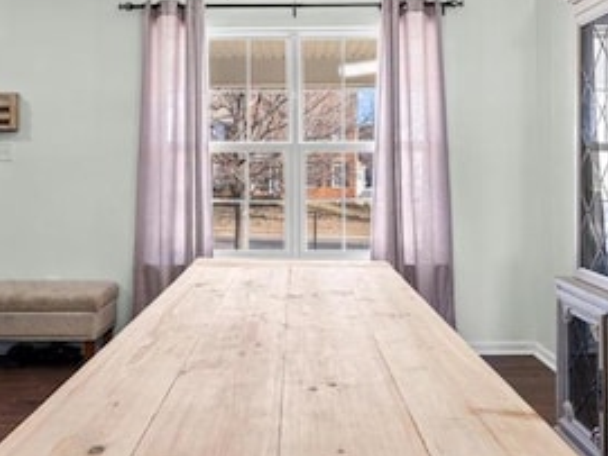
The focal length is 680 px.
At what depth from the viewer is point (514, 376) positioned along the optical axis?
12.7 feet

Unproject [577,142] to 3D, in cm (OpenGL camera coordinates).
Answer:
(113, 36, -283)

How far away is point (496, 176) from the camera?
4.24 meters

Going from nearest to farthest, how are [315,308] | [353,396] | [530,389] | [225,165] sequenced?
[353,396] < [315,308] < [530,389] < [225,165]

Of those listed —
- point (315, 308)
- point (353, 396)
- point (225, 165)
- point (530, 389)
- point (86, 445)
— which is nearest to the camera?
point (86, 445)

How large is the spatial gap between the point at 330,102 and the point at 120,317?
1.91m

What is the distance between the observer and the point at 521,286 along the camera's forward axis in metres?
4.28

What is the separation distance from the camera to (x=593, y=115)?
2.66m

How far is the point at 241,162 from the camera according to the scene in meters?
4.34

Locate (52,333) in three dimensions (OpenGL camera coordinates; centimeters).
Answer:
(-142, -59, -383)

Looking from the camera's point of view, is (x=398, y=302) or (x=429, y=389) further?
(x=398, y=302)

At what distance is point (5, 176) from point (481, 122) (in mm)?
3004

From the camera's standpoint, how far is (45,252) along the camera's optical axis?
4.27 m

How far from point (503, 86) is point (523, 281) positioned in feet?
3.99

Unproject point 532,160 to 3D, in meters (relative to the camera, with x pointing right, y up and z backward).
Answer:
(1.41, 0.42, -4.22)

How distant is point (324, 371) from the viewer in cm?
113

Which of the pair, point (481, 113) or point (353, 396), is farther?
point (481, 113)

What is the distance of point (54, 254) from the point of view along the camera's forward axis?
14.0 feet

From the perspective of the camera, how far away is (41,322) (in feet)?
12.6

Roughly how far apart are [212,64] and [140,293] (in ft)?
4.93

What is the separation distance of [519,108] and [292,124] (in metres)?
1.41

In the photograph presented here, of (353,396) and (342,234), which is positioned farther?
(342,234)

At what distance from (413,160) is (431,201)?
265mm
